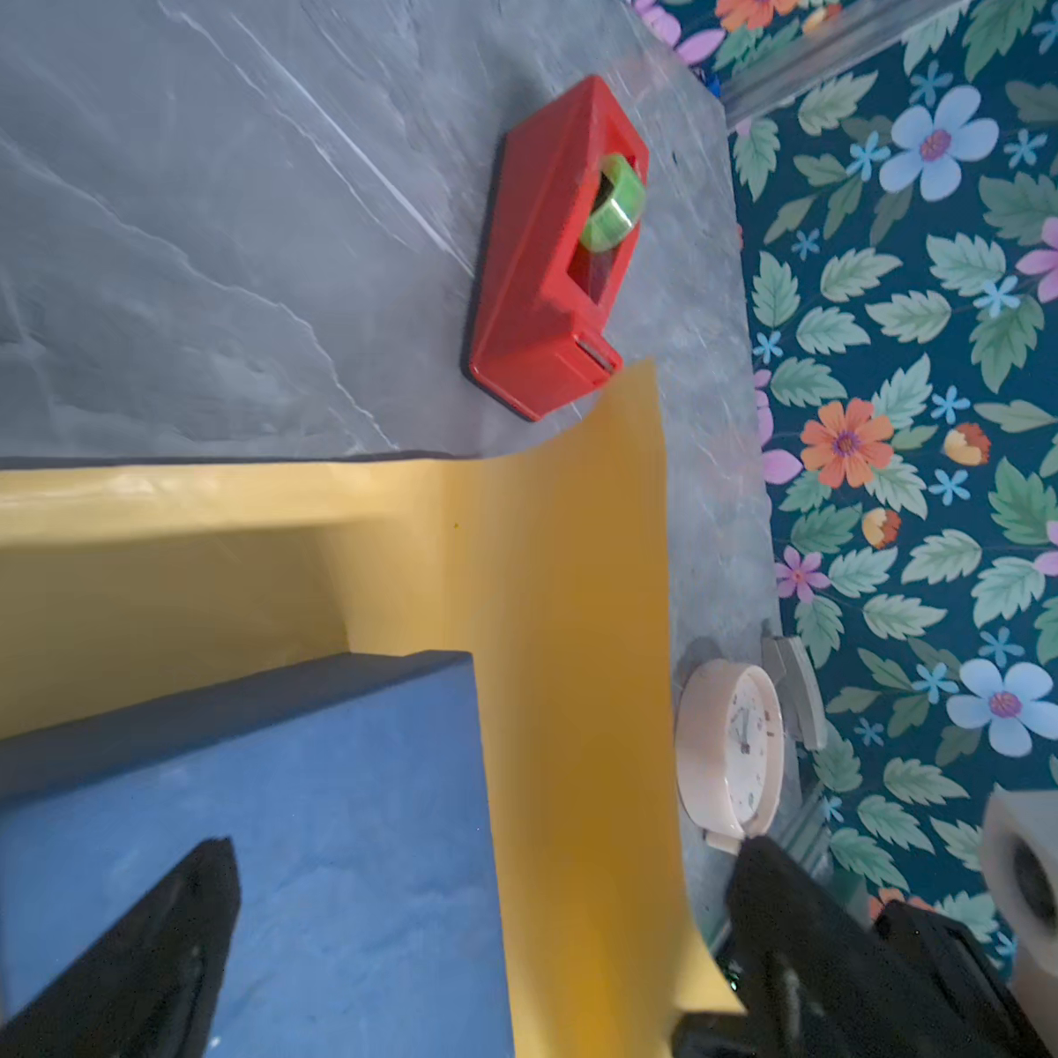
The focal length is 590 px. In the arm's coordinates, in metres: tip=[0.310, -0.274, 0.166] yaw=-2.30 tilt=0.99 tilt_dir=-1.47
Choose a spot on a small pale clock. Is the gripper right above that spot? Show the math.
Small pale clock: at (733, 750)
Going straight down, the gripper lands at: (263, 802)
Offset right in the image: about 0.404 m
Offset up in the image: about -0.033 m (measured parallel to the ground, though from here the point appears above the landing spot)
Image right, in the arm's axes = (cos(yaw), sin(yaw)) = (cos(-2.30), sin(-2.30)) = (-0.666, -0.746)
Image up, in the arm's axes = (-sin(yaw), cos(yaw)) = (0.746, -0.666)
Move = offset right * image right + offset up * image up = 0.404 * (-0.666, -0.746) + (-0.033) * (0.746, -0.666) = (-0.294, -0.279) m
Target = tip + move = (0.310, -0.274) + (-0.294, -0.279) = (0.016, -0.553) m
Length of the move = sqrt((-0.294)^2 + (-0.279)^2) = 0.405 m
Lined up (within 0.02 m)? 0.405 >= 0.02, so no
